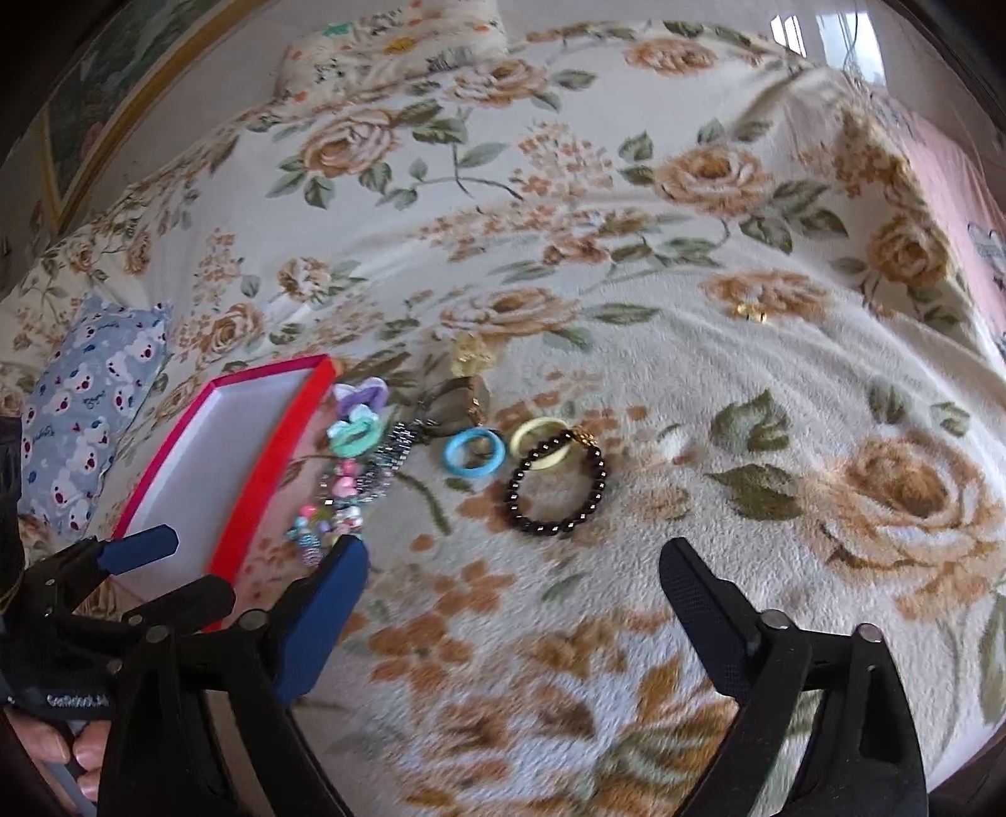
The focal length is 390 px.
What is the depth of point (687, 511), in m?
0.177
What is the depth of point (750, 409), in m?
0.212
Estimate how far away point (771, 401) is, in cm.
21.0
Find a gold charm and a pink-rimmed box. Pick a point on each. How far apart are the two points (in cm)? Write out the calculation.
Gold charm: at (473, 359), depth ≈ 30.9 cm
Pink-rimmed box: at (211, 481), depth ≈ 29.4 cm
Offset across the image ≈ 28.4 cm
Depth offset = 30.9 - 29.4 = 1.5 cm
Straight-line distance = sqrt(offset across the image^2 + depth offset^2) = sqrt(28.4^2 + 1.5^2) = 28.4 cm
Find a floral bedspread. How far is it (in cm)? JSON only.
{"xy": [609, 200], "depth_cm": 48.2}
